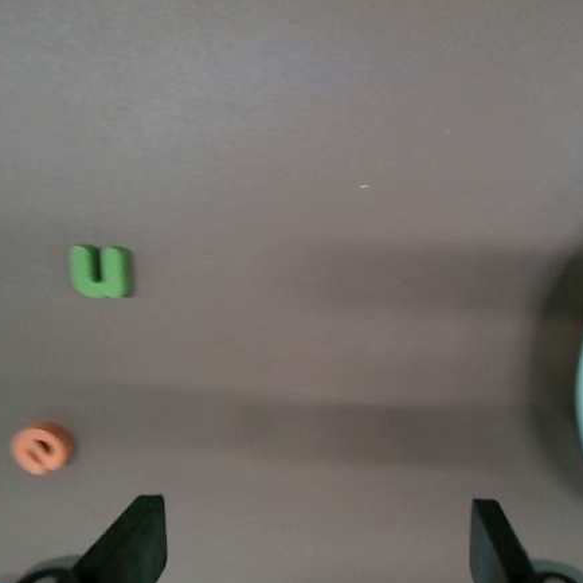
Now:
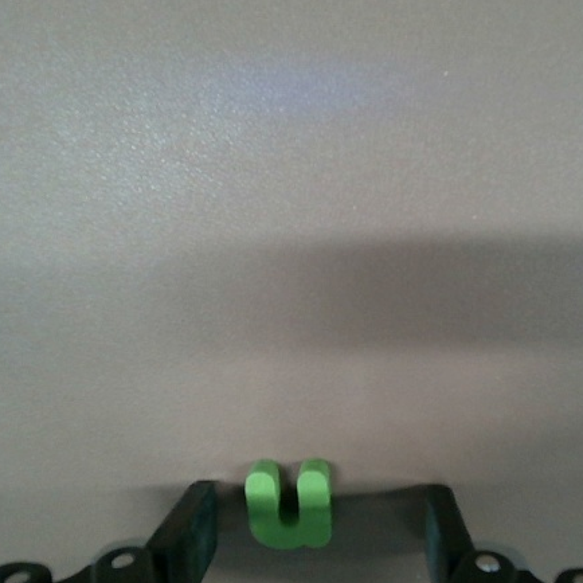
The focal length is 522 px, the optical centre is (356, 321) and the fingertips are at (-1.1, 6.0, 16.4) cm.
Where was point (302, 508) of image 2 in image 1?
[106, 273]
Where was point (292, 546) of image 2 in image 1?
[99, 295]
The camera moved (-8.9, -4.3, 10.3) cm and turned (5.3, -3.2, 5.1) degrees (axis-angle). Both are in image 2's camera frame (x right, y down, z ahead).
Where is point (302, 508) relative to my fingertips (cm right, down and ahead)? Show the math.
In image 1: (106, 273)
Lens distortion: small
With the camera's turn undone = (106, 273) rotated by (-5.3, 3.2, -5.1) degrees = (140, 342)
Shift in y = 342 − 508 = -166 px
Pixels from centre = 342 − 321 = 21 px
Depth = (focal length × move down − pixels from centre × move ahead) / shift = (522 × (-4.3) − 21 × 10.3) / (-166) = (-2244.6 − 216.3) / (-166) = -2460.9 / (-166) = 14.8 cm
Right of the camera = (x − centre x) × depth / focal length = (302 − 356) × 14.8 / 522 = -1.5 cm
Down from the camera = (y − centre y) × depth / focal length = (508 − 321) × 14.8 / 522 = 5.3 cm
Offset = (right, down, depth) − fingertips = (-1.5, 5.3, 14.8) − (-1.1, 6.0, 16.4) = (-0.4, -0.7, -1.6) cm
If I closed now, would that point be between the fingertips? yes
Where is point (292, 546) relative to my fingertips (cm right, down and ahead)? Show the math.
In image 1: (99, 295)
Lens distortion: small
With the camera's turn undone = (99, 295) rotated by (-5.3, 3.2, -5.1) degrees = (135, 364)
Shift in y = 364 − 546 = -182 px
Pixels from centre = 364 − 321 = 43 px
Depth = (focal length × move down − pixels from centre × move ahead) / shift = (522 × (-4.3) − 43 × 10.3) / (-182) = (-2244.6 − 442.9) / (-182) = -2687.5 / (-182) = 14.8 cm
Right of the camera = (x − centre x) × depth / focal length = (292 − 356) × 14.8 / 522 = -1.8 cm
Down from the camera = (y − centre y) × depth / focal length = (546 − 321) × 14.8 / 522 = 6.4 cm
Offset = (right, down, depth) − fingertips = (-1.8, 6.4, 14.8) − (-1.1, 6.0, 16.4) = (-0.7, 0.4, -1.6) cm
If I closed now, would that point be between the fingertips? yes
